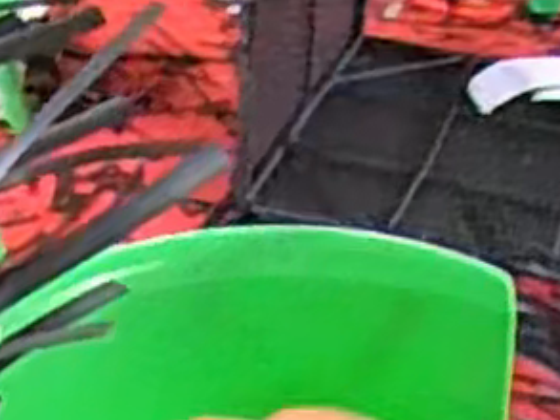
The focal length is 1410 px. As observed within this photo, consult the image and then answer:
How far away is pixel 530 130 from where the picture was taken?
1968mm

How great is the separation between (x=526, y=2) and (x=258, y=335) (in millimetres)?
1600

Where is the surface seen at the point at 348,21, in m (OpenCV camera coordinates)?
(0.106, -0.291, 2.176)

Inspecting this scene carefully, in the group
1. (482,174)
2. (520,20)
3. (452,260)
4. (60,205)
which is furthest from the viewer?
(520,20)

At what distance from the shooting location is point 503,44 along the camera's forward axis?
6.906ft

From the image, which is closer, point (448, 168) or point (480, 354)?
point (480, 354)

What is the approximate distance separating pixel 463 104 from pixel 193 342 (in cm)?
129.8

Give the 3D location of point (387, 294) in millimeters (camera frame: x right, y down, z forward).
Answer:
(58, 46, 764)

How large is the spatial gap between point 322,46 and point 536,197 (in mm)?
470

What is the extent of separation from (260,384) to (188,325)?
0.180ft

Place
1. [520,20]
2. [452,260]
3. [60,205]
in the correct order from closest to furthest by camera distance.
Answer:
[452,260], [60,205], [520,20]

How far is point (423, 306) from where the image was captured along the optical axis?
76.4 cm

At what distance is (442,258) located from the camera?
0.754m

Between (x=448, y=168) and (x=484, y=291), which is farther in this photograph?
(x=448, y=168)

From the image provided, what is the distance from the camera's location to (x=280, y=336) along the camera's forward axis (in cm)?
77.5

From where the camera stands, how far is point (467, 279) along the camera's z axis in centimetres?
75.4

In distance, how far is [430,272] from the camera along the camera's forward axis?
75.5 cm

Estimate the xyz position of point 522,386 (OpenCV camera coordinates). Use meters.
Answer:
(0.251, 0.183, 1.456)

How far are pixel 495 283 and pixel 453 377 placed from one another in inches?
2.37

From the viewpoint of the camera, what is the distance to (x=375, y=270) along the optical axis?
75.9 centimetres

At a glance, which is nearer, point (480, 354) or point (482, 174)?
point (480, 354)

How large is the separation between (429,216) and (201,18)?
609 mm

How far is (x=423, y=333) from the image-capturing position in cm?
77.0
